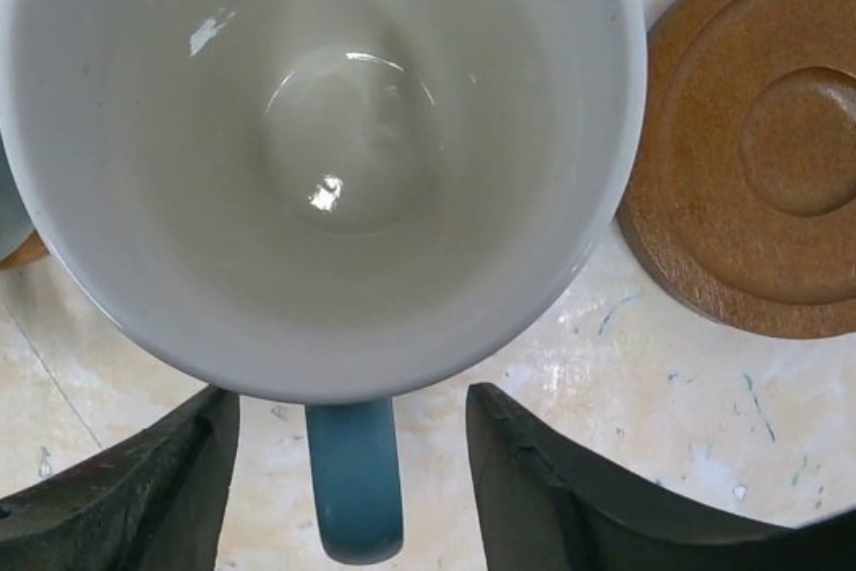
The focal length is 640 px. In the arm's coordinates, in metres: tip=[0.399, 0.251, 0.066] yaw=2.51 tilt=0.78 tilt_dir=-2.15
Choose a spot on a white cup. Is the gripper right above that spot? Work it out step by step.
White cup: at (325, 150)
Where the gripper would land: (353, 396)
Error right in the image ≈ -0.008 m
Error up in the image ≈ 0.057 m
Image right, in the arm's axes = (cos(yaw), sin(yaw)) = (cos(2.51), sin(2.51)) = (-0.807, 0.590)
Image up, in the arm's axes = (-sin(yaw), cos(yaw)) = (-0.590, -0.807)
Move = error right × image right + error up × image up = -0.008 × (-0.807, 0.590) + 0.057 × (-0.590, -0.807) = (-0.027, -0.051) m
New position = tip + move = (0.399, 0.251) + (-0.027, -0.051) = (0.372, 0.200) m
Distance to move = √((-0.027)² + (-0.051)²) = 0.058 m
Lined up (within 0.02 m)? 0.058 ≥ 0.02, so no
